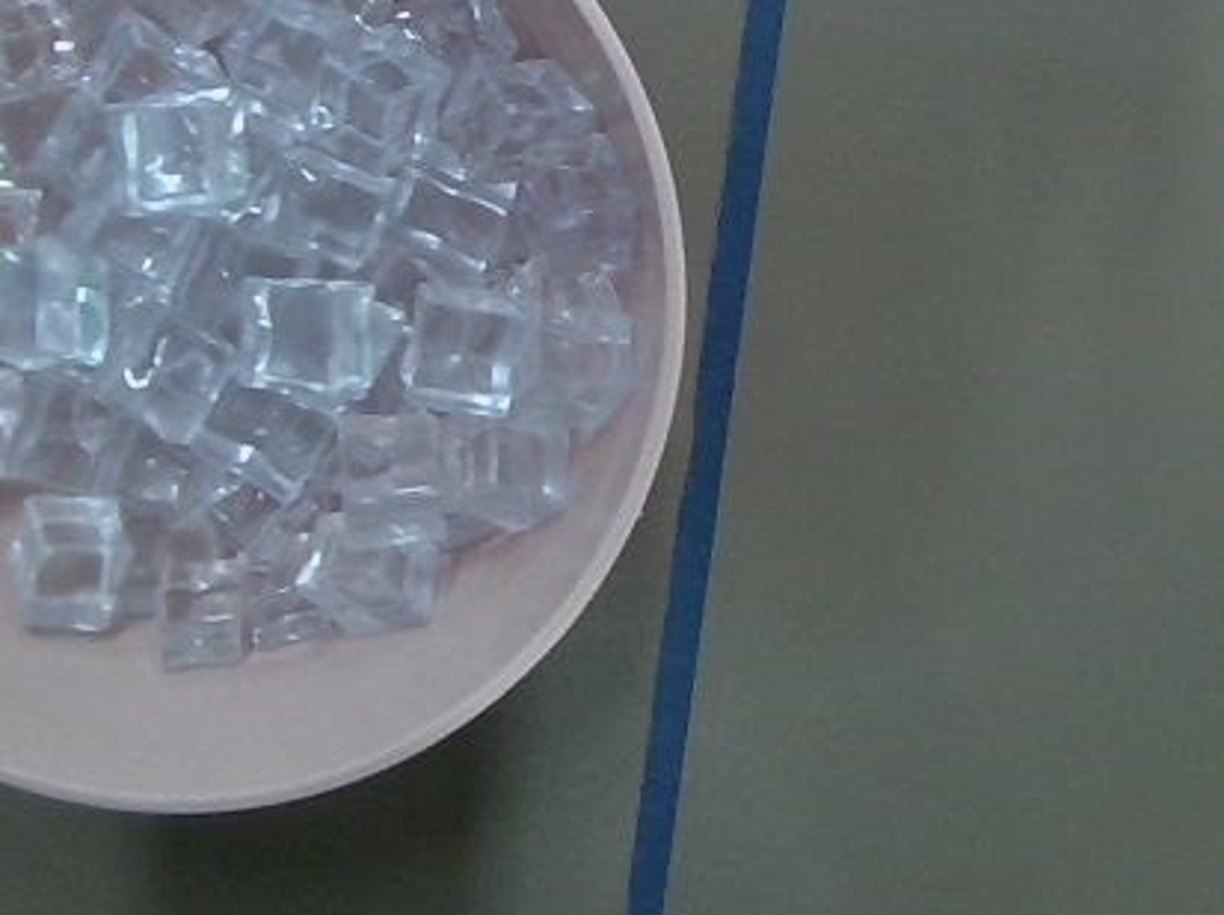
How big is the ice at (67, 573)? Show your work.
Real size ≈ 2.9 cm
Edges: (64, 628), (73, 498)
Size in pixels = √((73 - 64)² + (628 - 498)²) = 130 px
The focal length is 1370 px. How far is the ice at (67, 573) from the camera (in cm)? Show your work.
Depth = focal length · real size / size in pixels = 1370 · 2.9 / 130 = 30.6 cm
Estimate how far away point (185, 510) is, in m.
0.310
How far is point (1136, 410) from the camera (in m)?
0.355
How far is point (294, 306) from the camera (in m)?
0.273
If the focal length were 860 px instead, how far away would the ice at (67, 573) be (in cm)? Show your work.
Depth = focal length · real size / size in pixels = 860 · 2.9 / 130 = 19.2 cm
